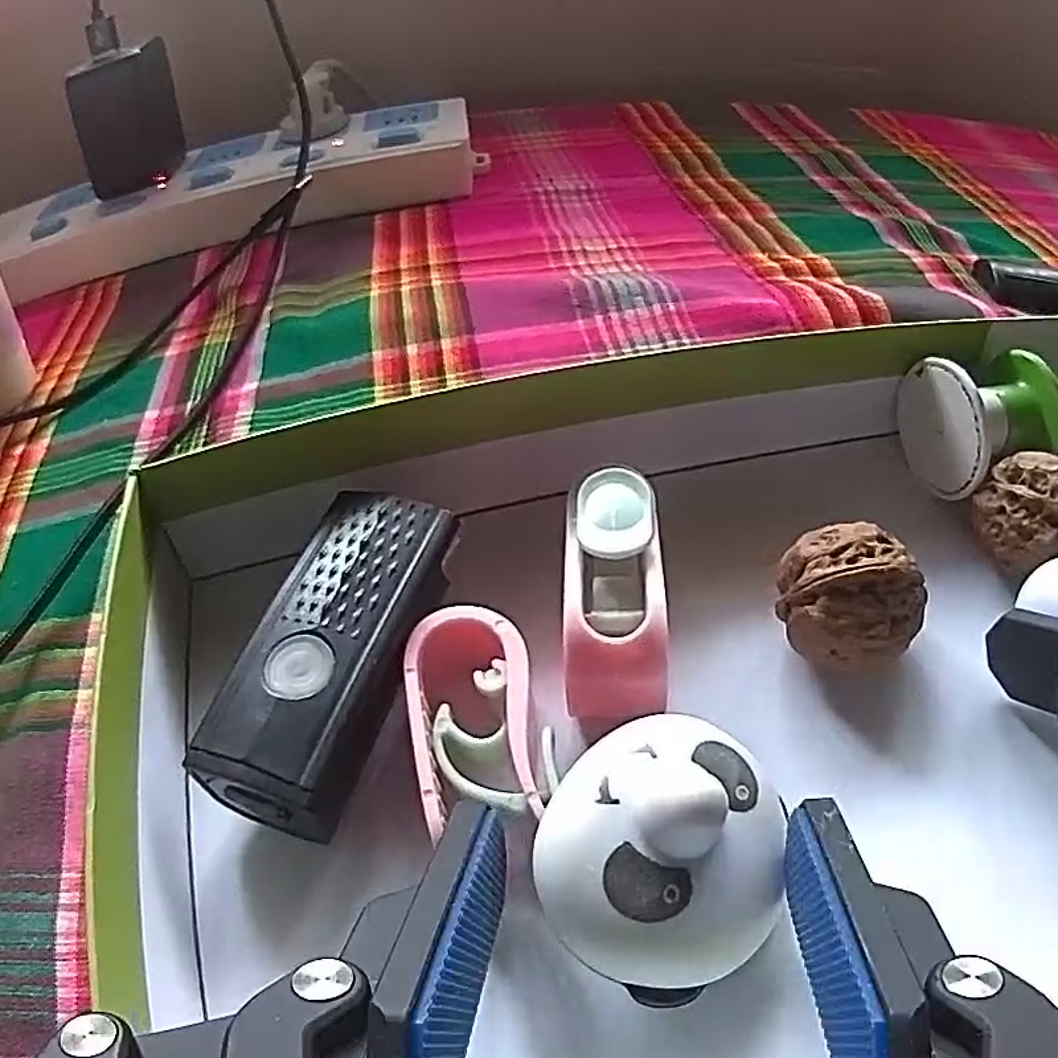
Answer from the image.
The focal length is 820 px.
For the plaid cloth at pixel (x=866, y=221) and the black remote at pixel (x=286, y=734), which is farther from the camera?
The plaid cloth
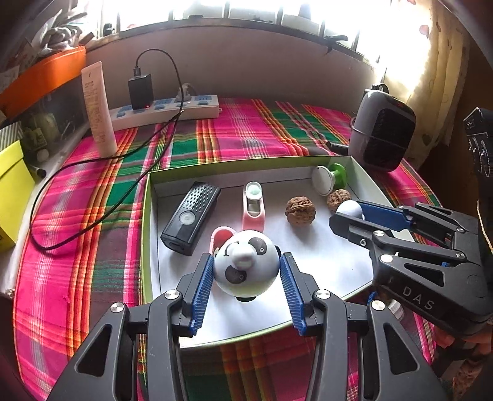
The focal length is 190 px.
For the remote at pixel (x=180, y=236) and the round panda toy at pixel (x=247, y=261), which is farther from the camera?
The remote
